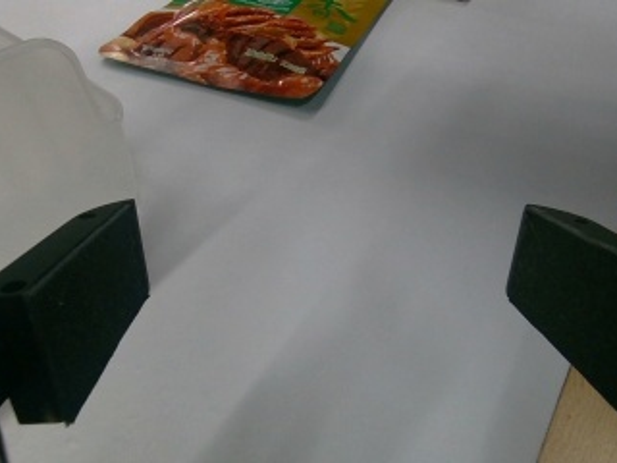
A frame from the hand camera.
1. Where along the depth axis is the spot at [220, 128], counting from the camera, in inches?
It's about 9.7 in away.
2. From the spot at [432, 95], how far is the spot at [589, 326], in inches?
roughly 8.9 in
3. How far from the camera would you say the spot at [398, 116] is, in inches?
That's 10.2 in.
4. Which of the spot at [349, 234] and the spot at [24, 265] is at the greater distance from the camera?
Farther: the spot at [349, 234]
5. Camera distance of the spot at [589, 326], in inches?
About 3.1 in.
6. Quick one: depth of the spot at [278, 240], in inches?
Looks like 7.7 in.
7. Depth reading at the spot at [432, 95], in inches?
The spot at [432, 95] sits about 10.9 in away.
